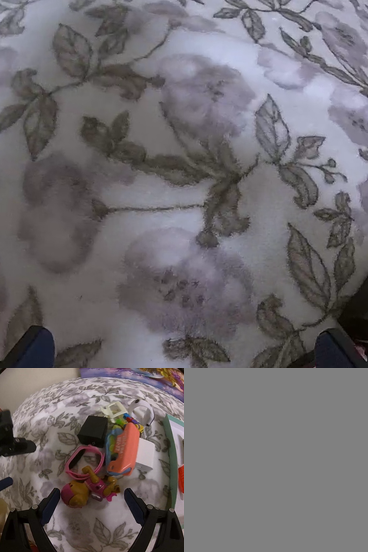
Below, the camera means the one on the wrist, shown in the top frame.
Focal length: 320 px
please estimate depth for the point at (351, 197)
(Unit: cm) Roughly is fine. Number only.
20
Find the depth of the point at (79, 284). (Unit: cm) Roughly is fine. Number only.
15
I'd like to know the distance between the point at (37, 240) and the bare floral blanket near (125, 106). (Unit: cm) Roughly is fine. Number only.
9
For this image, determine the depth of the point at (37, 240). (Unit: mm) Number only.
149
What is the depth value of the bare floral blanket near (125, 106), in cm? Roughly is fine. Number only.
18
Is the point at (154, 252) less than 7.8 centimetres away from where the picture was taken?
no
